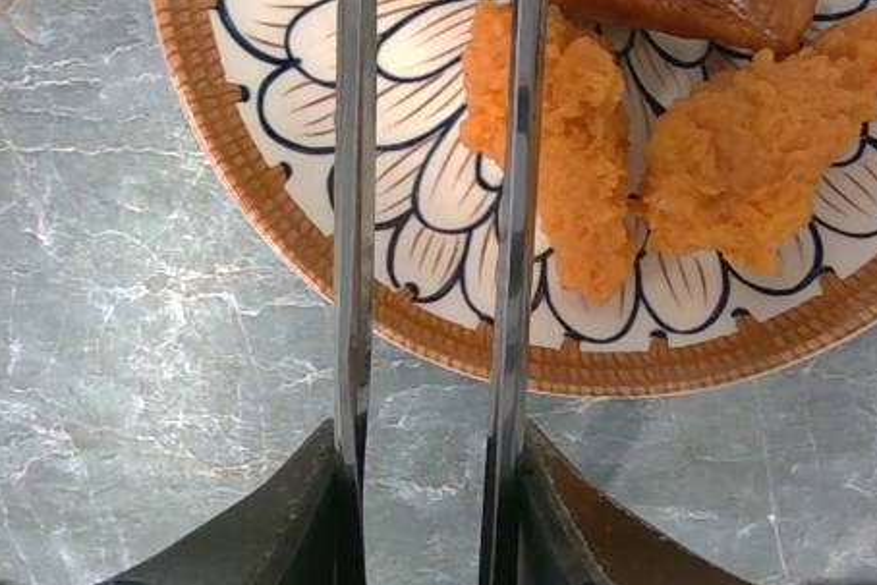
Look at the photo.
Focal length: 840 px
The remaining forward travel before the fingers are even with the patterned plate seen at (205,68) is 0.088 metres.
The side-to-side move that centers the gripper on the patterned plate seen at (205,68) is 0.052 metres left.
